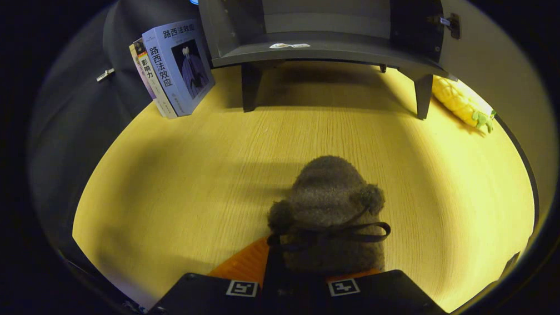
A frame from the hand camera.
- Compute the depth of point (185, 159) in camera coordinates.
A) 536 mm
B) 281 mm
- B
- What is the Euclidean distance between point (353, 43) and point (199, 224)?
A) 230 mm
B) 134 mm
C) 672 mm
D) 393 mm
- D
- Has point (199, 224) got more than 260 mm of space between it and the camera?
A) Yes
B) No
- B
